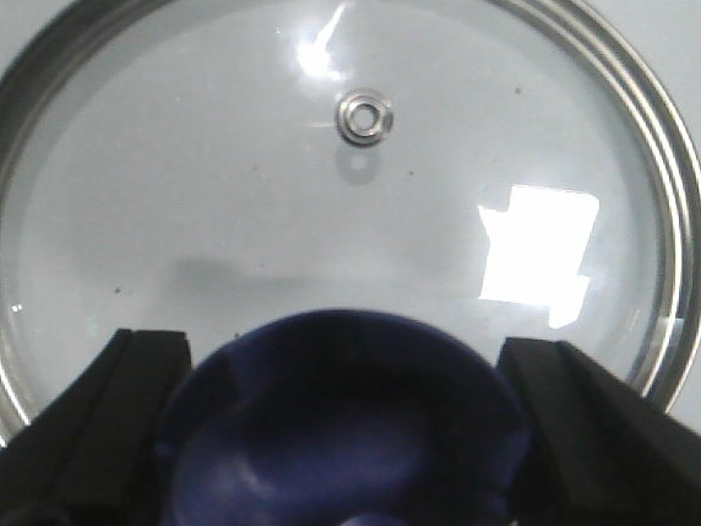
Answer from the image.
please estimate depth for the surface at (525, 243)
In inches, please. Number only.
5.7
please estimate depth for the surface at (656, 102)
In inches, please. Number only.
5.1
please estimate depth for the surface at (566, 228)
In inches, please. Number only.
5.7
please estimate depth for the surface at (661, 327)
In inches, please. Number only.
6.0
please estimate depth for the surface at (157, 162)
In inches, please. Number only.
5.2
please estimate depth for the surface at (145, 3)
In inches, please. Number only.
4.7
